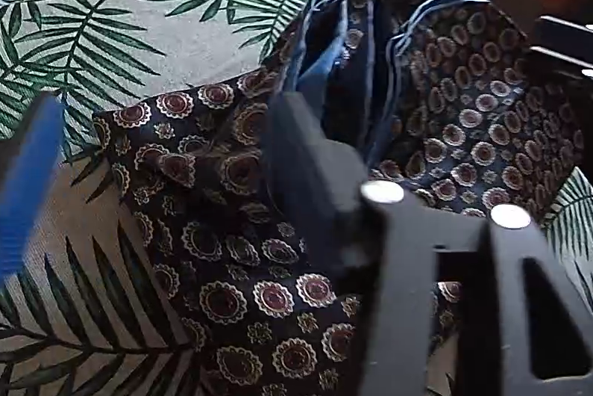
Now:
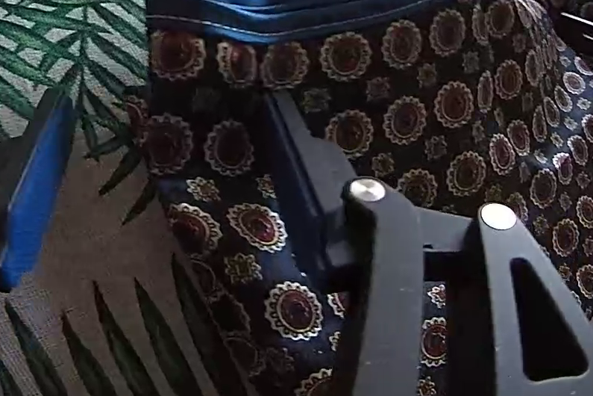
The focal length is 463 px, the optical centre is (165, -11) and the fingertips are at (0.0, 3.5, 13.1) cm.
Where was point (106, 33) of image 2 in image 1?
[79, 90]
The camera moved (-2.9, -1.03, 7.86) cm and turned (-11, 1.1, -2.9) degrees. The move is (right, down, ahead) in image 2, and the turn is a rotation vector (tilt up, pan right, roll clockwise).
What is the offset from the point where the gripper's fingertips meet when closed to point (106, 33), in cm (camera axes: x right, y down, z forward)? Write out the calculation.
In image 1: (79, 90)
Lens distortion: too large to triangulate
Depth ≈ 14.6 cm
Right of the camera = (x - centre x) · depth / focal length = (106 - 165) · 14.6 / 463 = -1.9 cm
Down from the camera = (y - centre y) · depth / focal length = (33 - (-11)) · 14.6 / 463 = 1.4 cm
From the fingertips = (right, down, depth) - fingertips = (-1.9, 1.4, 14.6) - (0.0, 3.5, 13.1) = (-1.9, -2.1, 1.5) cm
Would closing now pinch that exact spot? no
